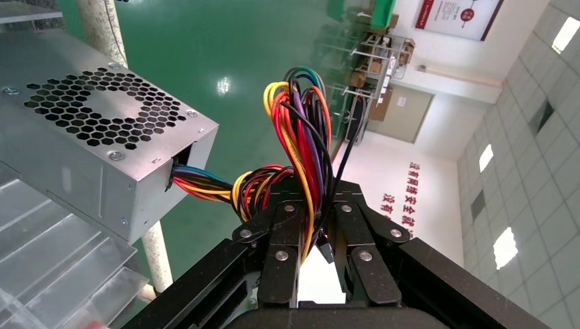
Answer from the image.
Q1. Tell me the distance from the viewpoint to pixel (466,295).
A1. 7.6 centimetres

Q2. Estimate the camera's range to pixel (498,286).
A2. 396.6 centimetres

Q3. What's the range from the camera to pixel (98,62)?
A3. 24.4 centimetres

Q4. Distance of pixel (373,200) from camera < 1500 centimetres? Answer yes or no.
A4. yes

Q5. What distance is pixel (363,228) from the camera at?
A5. 10.3 centimetres

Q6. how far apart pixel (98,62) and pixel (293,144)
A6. 21.1 centimetres

